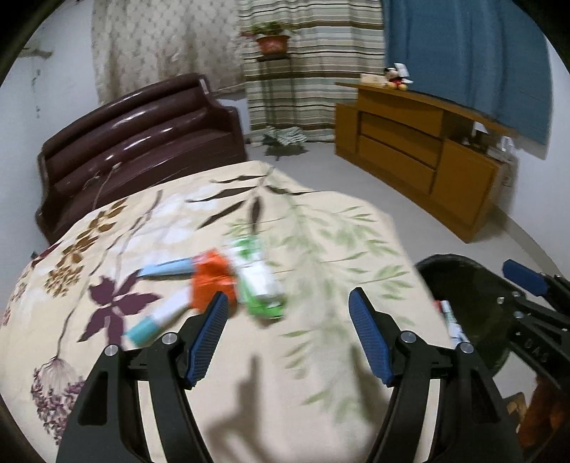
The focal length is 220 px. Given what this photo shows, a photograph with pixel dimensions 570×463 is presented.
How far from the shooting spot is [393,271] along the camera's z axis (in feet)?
0.62

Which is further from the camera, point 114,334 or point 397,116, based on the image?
point 397,116

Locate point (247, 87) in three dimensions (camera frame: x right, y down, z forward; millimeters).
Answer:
(-431, -1582, 1851)

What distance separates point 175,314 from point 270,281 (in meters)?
0.09

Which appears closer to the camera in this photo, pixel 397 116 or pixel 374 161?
pixel 397 116

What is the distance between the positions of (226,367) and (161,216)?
277mm

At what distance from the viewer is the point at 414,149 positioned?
107.3 cm

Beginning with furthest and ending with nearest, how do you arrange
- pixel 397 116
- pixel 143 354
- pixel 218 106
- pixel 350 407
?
pixel 218 106 → pixel 397 116 → pixel 350 407 → pixel 143 354

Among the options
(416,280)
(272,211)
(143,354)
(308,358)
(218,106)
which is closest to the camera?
(143,354)

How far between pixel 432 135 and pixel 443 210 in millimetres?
445

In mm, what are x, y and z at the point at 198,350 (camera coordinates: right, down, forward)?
(-34, 43, 71)

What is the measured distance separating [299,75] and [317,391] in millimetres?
2272

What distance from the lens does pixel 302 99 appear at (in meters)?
1.80

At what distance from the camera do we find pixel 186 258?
22.8 cm

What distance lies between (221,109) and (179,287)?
186.3 centimetres

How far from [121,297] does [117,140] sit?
80.68 inches

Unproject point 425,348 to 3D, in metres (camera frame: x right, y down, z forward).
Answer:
(0.052, 0.041, 0.063)

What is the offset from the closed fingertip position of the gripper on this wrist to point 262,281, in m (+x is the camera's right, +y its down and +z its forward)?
(-0.021, -0.001, 0.042)

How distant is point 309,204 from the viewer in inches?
11.30

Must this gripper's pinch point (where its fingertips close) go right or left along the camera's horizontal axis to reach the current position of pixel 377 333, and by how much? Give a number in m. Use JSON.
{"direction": "right", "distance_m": 0.036}

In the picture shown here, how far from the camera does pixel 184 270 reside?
20.3 cm

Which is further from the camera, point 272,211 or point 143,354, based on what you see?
point 272,211

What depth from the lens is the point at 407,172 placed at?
3.968ft

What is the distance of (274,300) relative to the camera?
17.1 cm

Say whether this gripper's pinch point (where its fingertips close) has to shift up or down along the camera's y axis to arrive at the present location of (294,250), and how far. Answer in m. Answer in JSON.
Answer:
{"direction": "up", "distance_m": 0.024}

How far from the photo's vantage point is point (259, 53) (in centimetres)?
156.6

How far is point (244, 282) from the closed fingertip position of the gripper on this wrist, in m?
0.06
